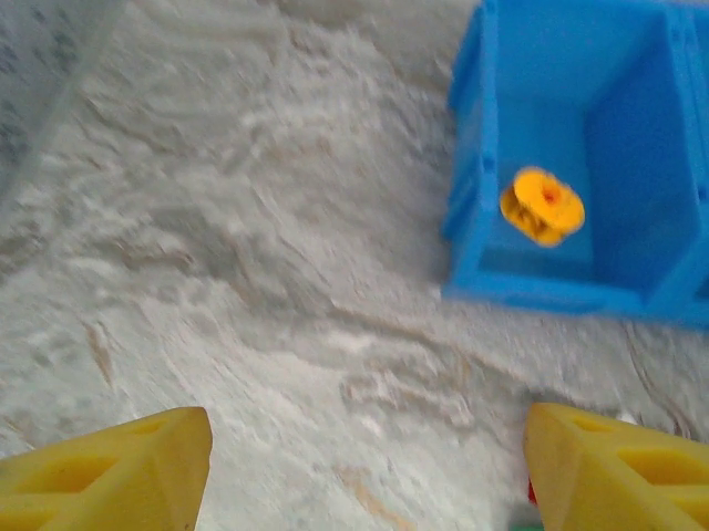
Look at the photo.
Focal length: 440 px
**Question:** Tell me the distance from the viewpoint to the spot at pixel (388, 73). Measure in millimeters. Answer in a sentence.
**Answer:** The image puts the spot at pixel (388, 73) at a depth of 430 millimeters.

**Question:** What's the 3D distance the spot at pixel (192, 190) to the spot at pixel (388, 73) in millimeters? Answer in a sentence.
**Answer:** The actual distance between the spot at pixel (192, 190) and the spot at pixel (388, 73) is close to 221 millimeters.

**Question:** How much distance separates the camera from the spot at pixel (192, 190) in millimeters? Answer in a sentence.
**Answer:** The spot at pixel (192, 190) lies at roughly 373 millimeters from the camera.

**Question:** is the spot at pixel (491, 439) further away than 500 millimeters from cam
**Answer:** No.

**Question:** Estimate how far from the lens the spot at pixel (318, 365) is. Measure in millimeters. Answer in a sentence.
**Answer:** The distance between the lens and the spot at pixel (318, 365) is 334 millimeters.

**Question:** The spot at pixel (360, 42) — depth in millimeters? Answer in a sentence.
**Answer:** The distance from the camera to the spot at pixel (360, 42) is 440 millimeters.

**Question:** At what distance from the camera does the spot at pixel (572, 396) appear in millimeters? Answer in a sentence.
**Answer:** In this image, the depth of the spot at pixel (572, 396) is roughly 341 millimeters.

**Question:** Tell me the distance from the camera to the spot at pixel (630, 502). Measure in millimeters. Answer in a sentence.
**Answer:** Seen from the camera, the spot at pixel (630, 502) lies at a depth of 57 millimeters.

